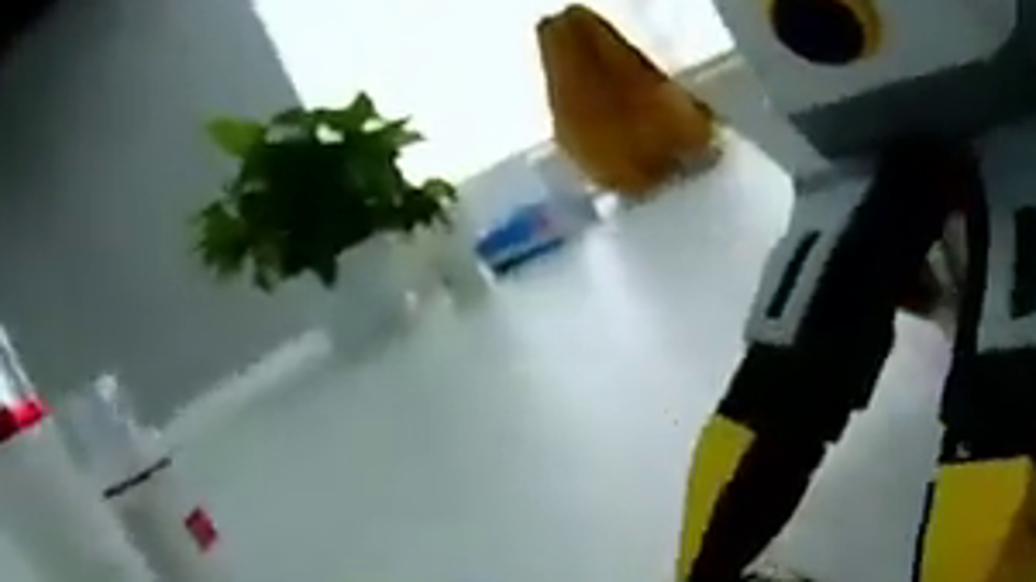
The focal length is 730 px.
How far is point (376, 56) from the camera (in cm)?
245.8
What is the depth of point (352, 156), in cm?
97.8
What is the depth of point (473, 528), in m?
0.29
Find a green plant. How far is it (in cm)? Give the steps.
Pixel: (318, 187)
Opposite edges: (202, 212), (406, 181)
Size in the image = √((406 - 202)² + (212 - 181)²) = 206 px
Real size ≈ 29.9 cm
Depth = focal length × real size / size in the image = 730 × 29.9 / 206 = 106.0 cm
